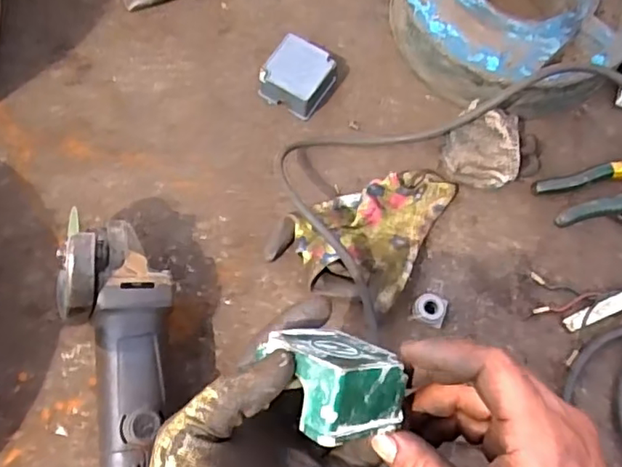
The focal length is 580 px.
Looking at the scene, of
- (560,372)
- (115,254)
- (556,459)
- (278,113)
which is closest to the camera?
(556,459)

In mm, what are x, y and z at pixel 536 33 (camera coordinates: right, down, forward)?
(216, -192, 571)

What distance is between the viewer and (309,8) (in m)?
0.647

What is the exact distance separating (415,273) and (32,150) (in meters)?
0.403

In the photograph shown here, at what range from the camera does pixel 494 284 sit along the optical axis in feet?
1.811

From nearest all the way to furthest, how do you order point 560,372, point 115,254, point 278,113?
point 115,254 < point 560,372 < point 278,113

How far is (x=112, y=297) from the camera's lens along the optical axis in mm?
457

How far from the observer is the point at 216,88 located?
0.607 meters

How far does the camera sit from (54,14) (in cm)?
63.7

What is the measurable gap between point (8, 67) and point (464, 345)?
562 millimetres

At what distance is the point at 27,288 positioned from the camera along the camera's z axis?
1.728 ft

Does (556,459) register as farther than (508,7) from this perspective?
No

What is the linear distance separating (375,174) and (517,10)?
251 millimetres

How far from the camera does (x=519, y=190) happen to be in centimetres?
58.6

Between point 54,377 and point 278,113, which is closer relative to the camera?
point 54,377

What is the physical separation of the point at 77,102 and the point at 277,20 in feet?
0.771

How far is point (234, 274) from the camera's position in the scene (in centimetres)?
54.8

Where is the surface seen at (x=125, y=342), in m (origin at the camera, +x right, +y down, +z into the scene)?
(-0.148, 0.087, 0.453)

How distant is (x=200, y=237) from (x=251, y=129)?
125 mm

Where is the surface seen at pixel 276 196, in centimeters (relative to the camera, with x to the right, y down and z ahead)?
(-3.4, -3.7, 56.6)

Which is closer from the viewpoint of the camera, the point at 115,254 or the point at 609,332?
the point at 115,254

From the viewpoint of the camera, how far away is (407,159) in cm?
59.2

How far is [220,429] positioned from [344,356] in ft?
0.233
